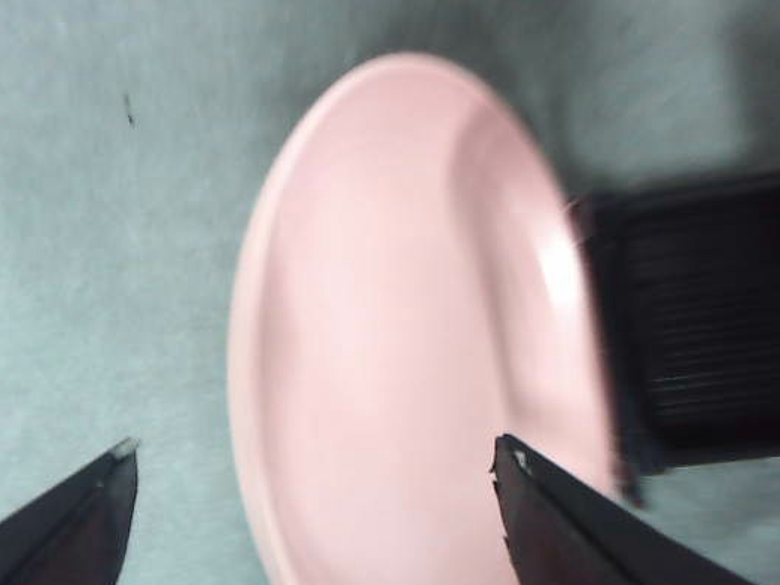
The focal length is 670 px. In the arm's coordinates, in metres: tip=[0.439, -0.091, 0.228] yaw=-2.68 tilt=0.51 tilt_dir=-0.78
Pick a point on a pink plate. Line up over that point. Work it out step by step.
Pink plate: pixel (411, 355)
Spot straight below the gripper: (380, 419)
Offset right in the image ≈ 0.010 m
Offset up in the image ≈ 0.023 m
Image right, in the arm's axes = (cos(yaw), sin(yaw)) = (cos(-2.68), sin(-2.68)) = (-0.895, -0.445)
Image up, in the arm's axes = (-sin(yaw), cos(yaw)) = (0.445, -0.895)
Move = offset right · image right + offset up · image up = 0.010 · (-0.895, -0.445) + 0.023 · (0.445, -0.895) = (0.001, -0.025) m
Target = tip + move = (0.439, -0.091) + (0.001, -0.025) = (0.440, -0.116) m
Distance to move = √(0.001² + (-0.025)²) = 0.025 m
Lined up before moving (within 0.02 m)? 0.025 ≥ 0.02, so no
